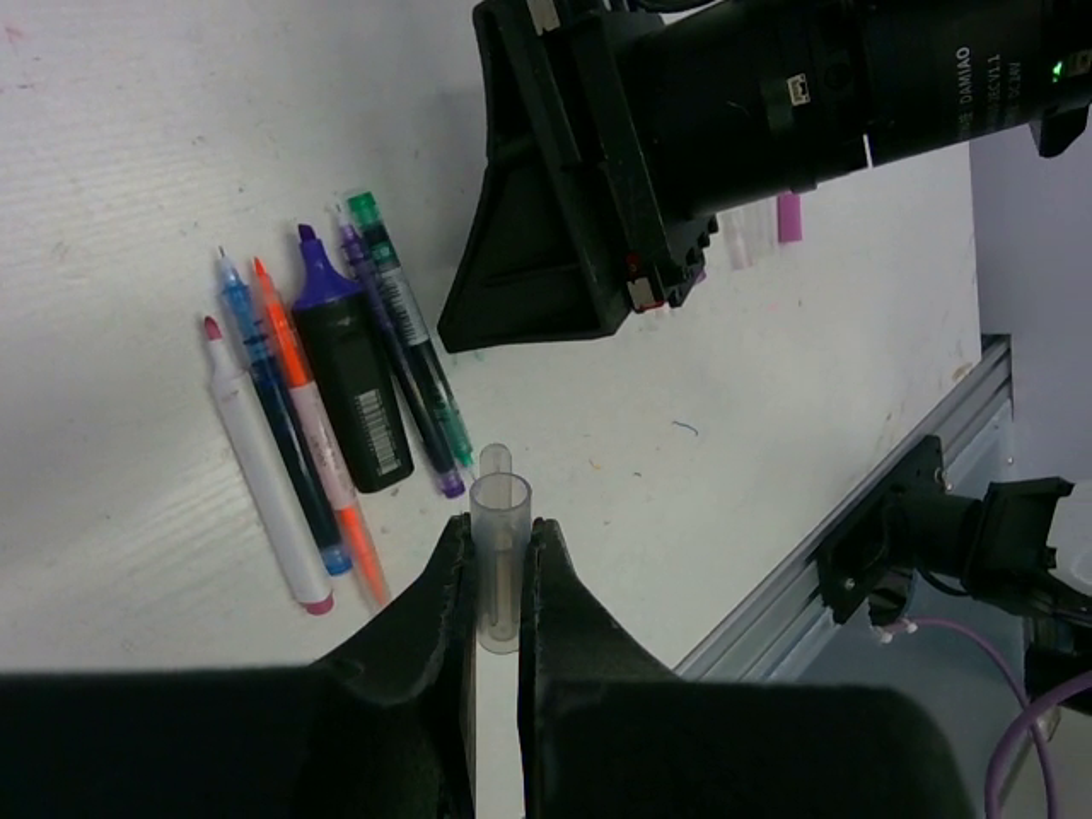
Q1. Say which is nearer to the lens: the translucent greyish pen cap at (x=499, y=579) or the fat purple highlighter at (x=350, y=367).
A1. translucent greyish pen cap

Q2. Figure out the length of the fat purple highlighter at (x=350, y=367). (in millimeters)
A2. 97

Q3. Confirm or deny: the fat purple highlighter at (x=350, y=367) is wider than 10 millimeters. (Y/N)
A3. Y.

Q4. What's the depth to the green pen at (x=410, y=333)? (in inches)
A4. 10.0

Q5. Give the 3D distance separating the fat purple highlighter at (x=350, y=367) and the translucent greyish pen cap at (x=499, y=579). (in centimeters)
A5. 15.2

